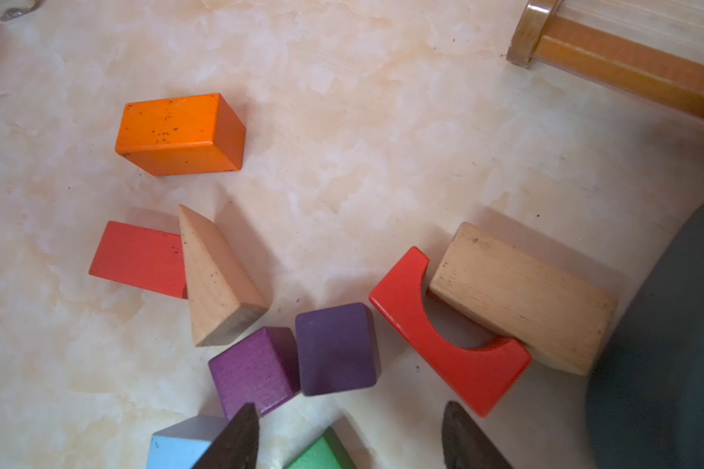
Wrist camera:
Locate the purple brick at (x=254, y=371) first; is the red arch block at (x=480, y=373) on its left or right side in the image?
Right
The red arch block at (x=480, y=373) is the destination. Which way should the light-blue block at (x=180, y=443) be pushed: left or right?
Right
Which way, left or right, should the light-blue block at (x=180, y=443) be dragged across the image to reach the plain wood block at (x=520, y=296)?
Right
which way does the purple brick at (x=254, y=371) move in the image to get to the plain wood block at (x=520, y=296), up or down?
Up
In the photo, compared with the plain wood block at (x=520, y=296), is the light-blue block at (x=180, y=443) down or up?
Down
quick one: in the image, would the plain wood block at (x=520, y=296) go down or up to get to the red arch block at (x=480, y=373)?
Down
